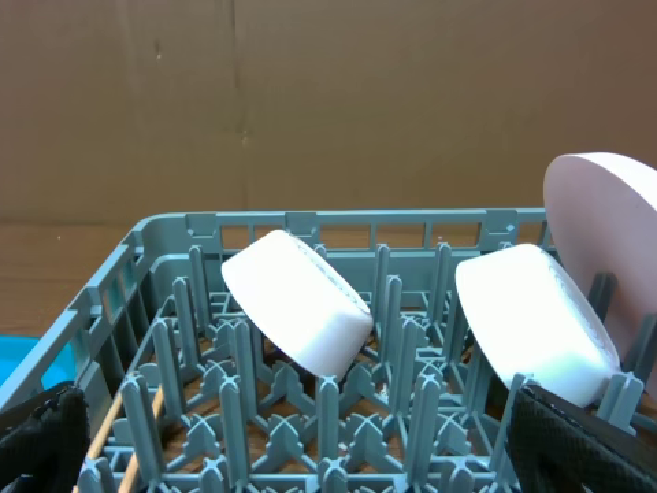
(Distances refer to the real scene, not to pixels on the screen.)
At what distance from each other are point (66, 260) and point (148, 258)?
0.233 meters

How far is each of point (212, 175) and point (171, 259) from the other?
0.216 m

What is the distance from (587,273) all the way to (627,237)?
0.090 metres

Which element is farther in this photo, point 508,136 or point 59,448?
point 508,136

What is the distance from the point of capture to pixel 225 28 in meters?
0.525

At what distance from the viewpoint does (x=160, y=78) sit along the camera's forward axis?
1.812ft

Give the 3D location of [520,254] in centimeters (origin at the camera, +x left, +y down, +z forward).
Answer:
(-12.6, 0.5, 30.2)

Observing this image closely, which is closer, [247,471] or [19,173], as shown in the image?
[247,471]

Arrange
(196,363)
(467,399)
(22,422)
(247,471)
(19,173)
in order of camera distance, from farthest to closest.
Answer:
(19,173) > (196,363) > (467,399) > (247,471) > (22,422)

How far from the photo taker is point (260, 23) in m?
0.522

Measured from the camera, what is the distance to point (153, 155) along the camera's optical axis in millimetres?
595

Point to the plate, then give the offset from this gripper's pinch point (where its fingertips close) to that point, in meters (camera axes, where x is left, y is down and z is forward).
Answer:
(656, 260), offset (-0.172, -0.027, 0.140)

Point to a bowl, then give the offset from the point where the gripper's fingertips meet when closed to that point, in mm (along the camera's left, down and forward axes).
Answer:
(300, 301), offset (10, -1, 175)

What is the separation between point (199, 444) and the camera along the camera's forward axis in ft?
0.907

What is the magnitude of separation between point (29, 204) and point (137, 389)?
1.829ft

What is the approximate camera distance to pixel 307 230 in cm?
42.1

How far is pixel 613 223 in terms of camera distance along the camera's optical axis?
260mm

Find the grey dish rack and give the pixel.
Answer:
[178,274]

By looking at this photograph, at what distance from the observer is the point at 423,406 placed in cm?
23.4

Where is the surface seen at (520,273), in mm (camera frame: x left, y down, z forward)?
(-117, 16, 280)
